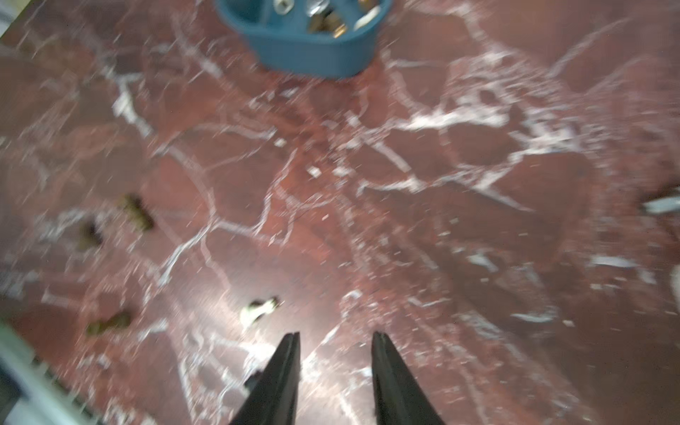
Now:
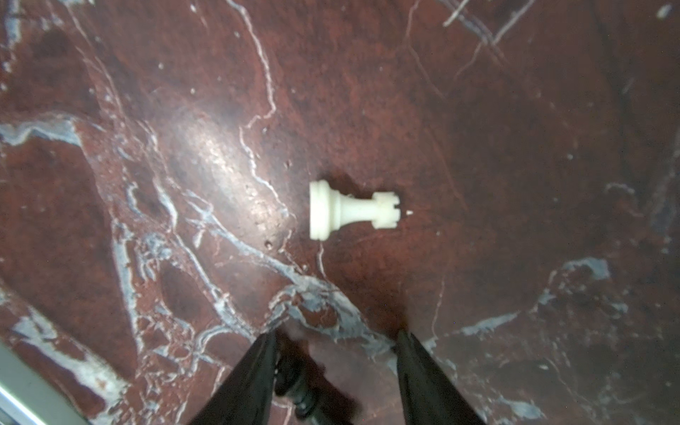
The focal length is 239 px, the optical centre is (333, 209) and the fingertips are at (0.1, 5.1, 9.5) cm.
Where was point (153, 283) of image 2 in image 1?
[195, 378]
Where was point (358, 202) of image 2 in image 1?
[259, 308]
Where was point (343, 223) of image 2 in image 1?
[255, 317]
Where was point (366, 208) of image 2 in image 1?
[261, 309]
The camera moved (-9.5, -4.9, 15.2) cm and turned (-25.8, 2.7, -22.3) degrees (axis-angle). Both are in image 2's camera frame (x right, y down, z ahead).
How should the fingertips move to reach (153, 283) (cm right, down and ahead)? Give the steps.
In image 1: (195, 378)
Lens distortion: small, but non-square pixels can throw off triangulation
Estimated depth: about 9.6 cm
Right of the camera: about -7.2 cm
Down from the camera: about 2.8 cm
From the fingertips = (right, down, depth) - fingertips = (-7.2, 2.8, 9.6) - (0.1, 5.1, 9.5) = (-7.3, -2.3, 0.1) cm
Would the fingertips close on that exact spot? no
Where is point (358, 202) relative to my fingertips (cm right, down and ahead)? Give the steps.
In image 1: (259, 308)
Lens distortion: small
With the camera's turn undone = (259, 308) rotated by (25.8, -2.7, 22.3) degrees = (240, 163)
Shift in x = 240 - 358 = -118 px
Pixels from centre = 240 - 333 = -93 px
Depth = (focal length * move right - pixels from centre * move ahead) / shift = (239 * (-9.5) - (-93) * 15.2) / (-118) = (-2270.5 - (-1413.6)) / (-118) = -856.9 / (-118) = 7.3 cm
Right of the camera = (x - centre x) * depth / focal length = (358 - 333) * 7.3 / 239 = 0.8 cm
Down from the camera = (y - centre y) * depth / focal length = (202 - 209) * 7.3 / 239 = -0.2 cm
From the fingertips = (right, down, depth) - fingertips = (0.8, -0.2, 7.3) - (0.1, 5.1, 9.5) = (0.7, -5.3, -2.2) cm
Would the fingertips close on that exact spot? no
